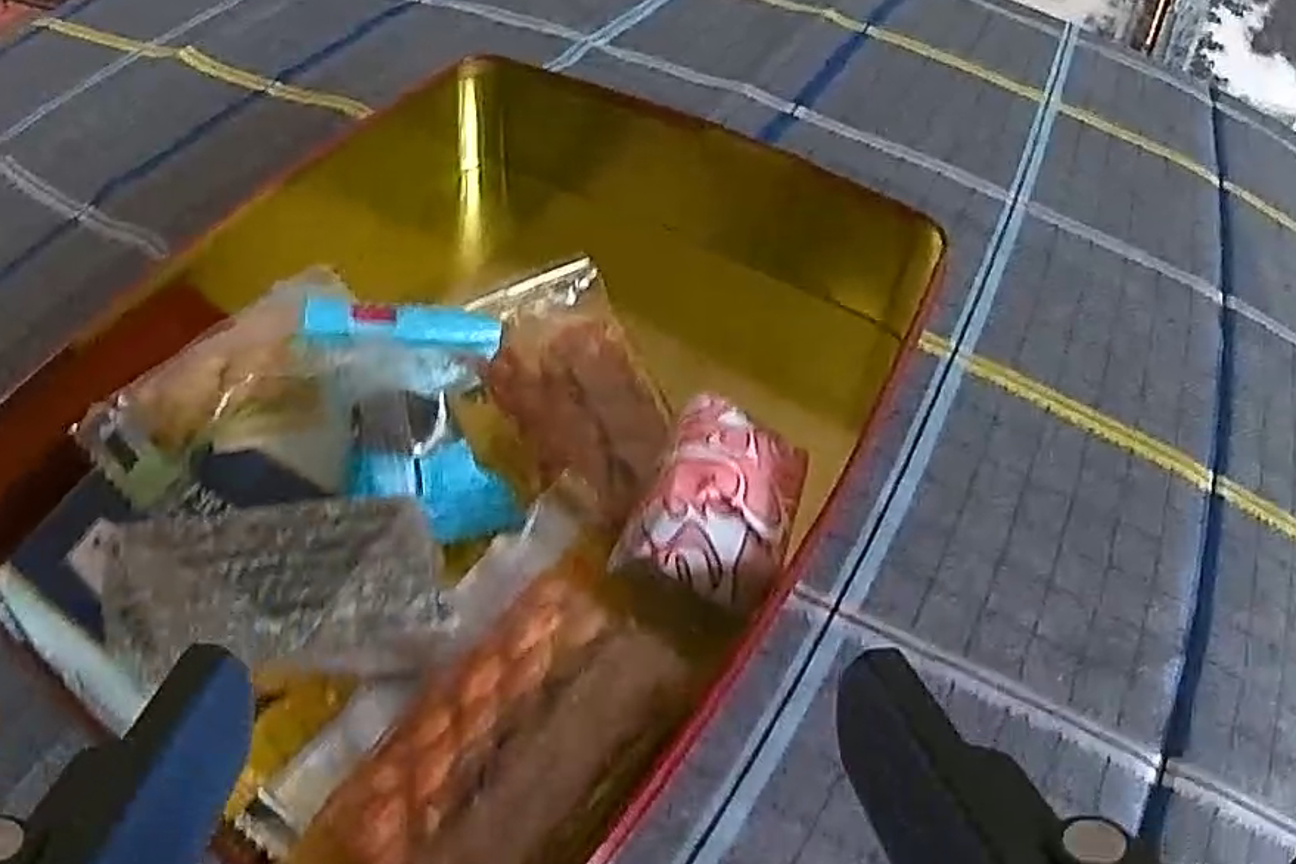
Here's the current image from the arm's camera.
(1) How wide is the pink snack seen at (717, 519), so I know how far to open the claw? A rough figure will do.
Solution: ~3 cm
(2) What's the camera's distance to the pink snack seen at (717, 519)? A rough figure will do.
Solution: ~17 cm
